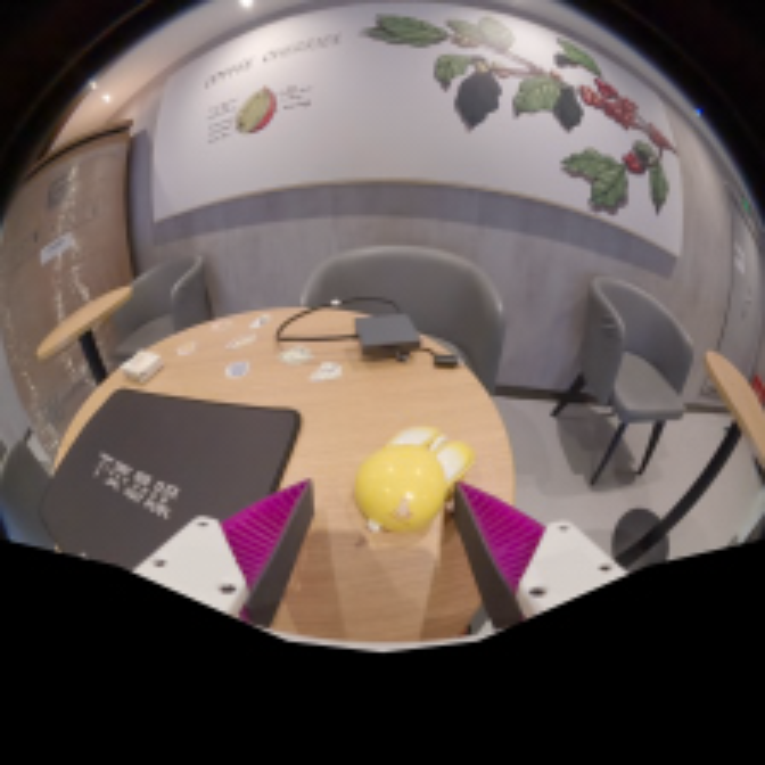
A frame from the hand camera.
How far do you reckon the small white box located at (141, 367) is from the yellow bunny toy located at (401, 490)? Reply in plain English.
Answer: Somewhere around 387 mm.
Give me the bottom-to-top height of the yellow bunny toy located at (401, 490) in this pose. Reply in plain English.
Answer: It's 44 mm tall.
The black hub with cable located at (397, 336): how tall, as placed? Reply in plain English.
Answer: I'd say 34 mm.
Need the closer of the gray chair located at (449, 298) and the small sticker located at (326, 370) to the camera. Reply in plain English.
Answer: The small sticker, by the look of it.
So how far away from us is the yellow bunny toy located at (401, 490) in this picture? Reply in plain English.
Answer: Its depth is about 169 mm.
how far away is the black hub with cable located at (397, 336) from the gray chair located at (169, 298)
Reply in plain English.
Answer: They're about 1808 mm apart.
